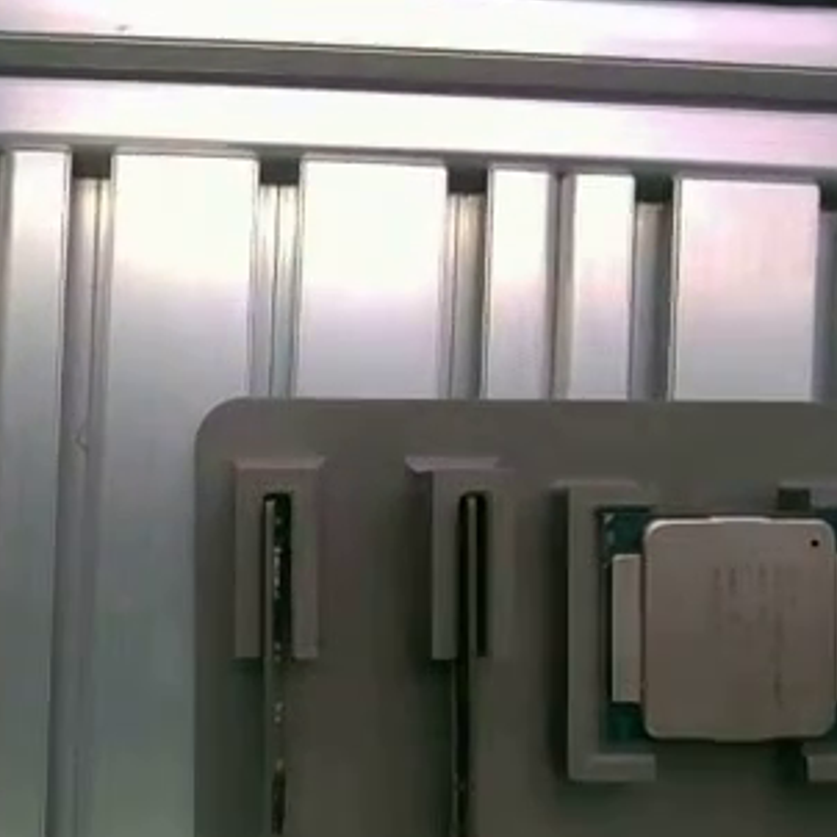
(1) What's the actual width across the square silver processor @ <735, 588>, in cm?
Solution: 3.8 centimetres wide.
